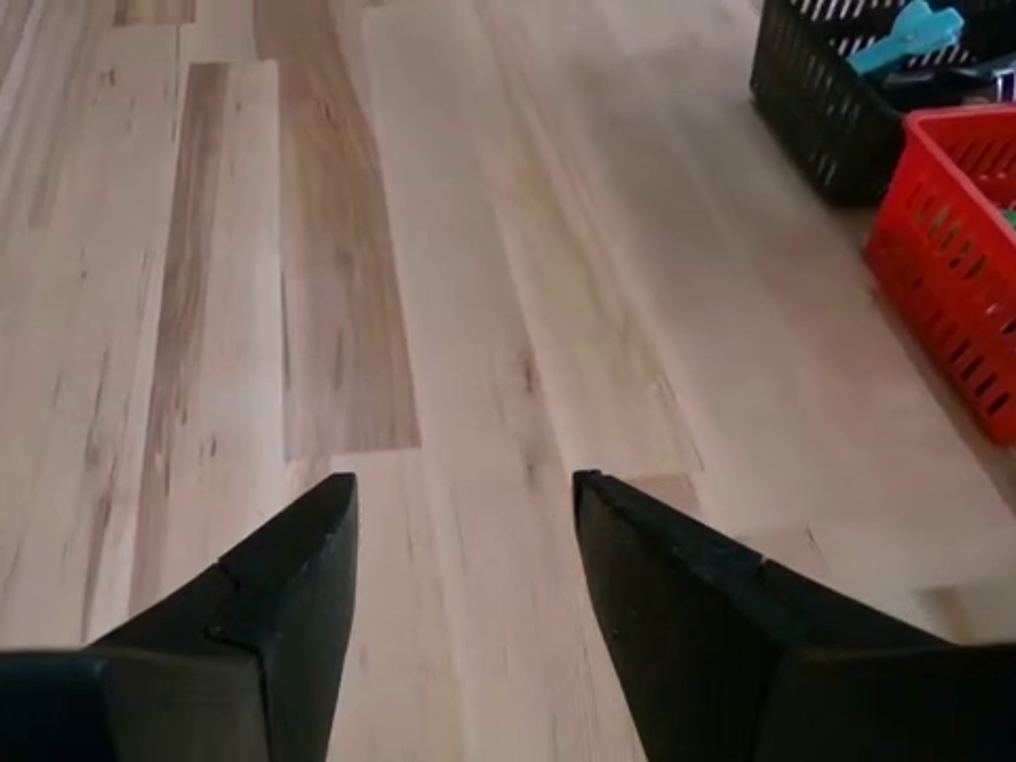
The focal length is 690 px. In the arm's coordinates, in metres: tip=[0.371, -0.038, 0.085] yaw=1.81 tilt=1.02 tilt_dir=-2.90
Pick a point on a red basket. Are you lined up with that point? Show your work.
Red basket: pixel (985, 303)
Where the gripper would land if lowered straight down: (453, 668)
Gap right in the image ≈ 0.168 m
Gap up in the image ≈ 0.099 m
Image right, in the arm's axes = (cos(yaw), sin(yaw)) = (cos(1.81), sin(1.81)) = (-0.237, 0.972)
Image up, in the arm's axes = (-sin(yaw), cos(yaw)) = (-0.972, -0.237)
Move = gap right × image right + gap up × image up = 0.168 × (-0.237, 0.972) + 0.099 × (-0.972, -0.237) = (-0.136, 0.140) m
New position = tip + move = (0.371, -0.038) + (-0.136, 0.140) = (0.235, 0.102) m
Distance to move = √((-0.136)² + 0.140²) = 0.195 m
Lined up (within 0.02 m)? 0.195 ≥ 0.02, so no
